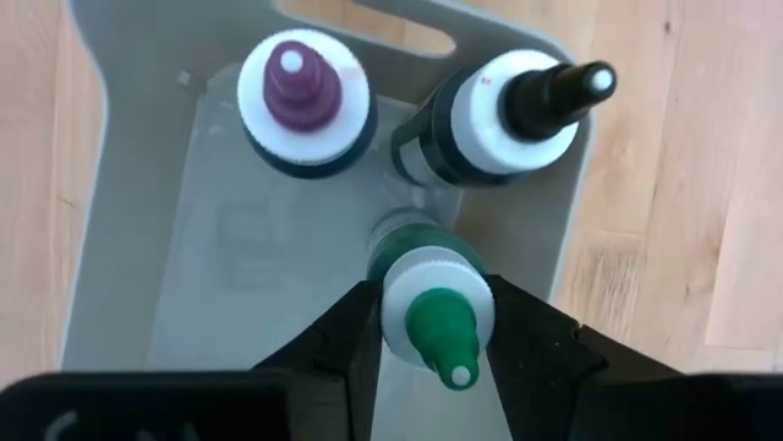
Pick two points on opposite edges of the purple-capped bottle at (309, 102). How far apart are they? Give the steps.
Physical size ≈ 2.7 cm
Edges: (243, 124), (367, 83)
Size in pixels = √((367 - 243)² + (124 - 83)²) = 131 px
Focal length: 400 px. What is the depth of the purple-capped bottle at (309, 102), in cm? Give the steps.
Depth = focal length · physical size / size in pixels = 400 · 2.7 / 131 = 8.2 cm
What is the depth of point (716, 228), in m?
0.207
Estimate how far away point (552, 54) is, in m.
0.102
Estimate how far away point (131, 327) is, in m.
0.156
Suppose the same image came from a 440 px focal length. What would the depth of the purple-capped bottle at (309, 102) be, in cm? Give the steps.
Depth = focal length · physical size / size in pixels = 440 · 2.7 / 131 = 9.1 cm
